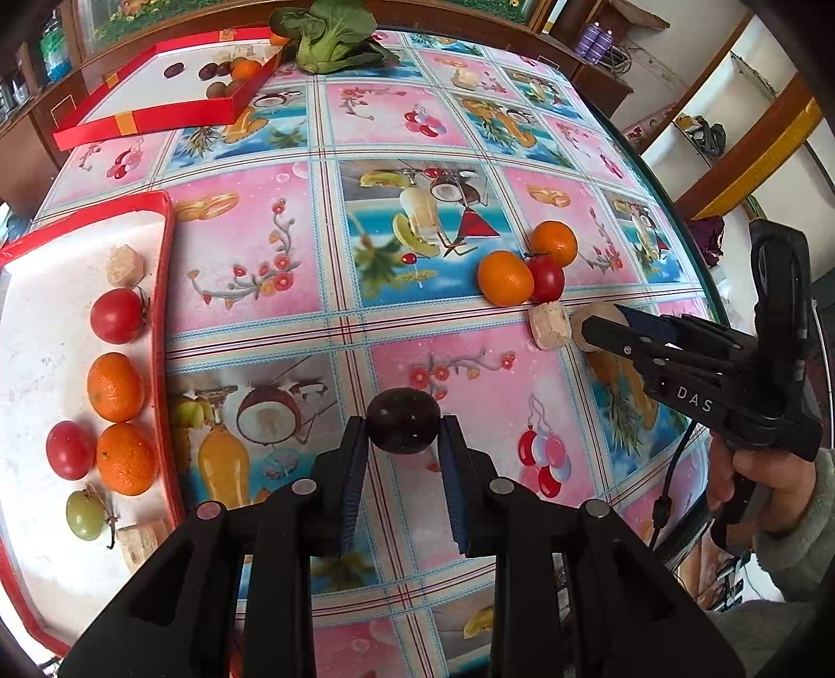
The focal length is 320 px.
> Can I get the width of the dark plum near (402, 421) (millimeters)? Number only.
27
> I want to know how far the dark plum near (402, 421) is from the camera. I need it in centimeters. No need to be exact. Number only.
11
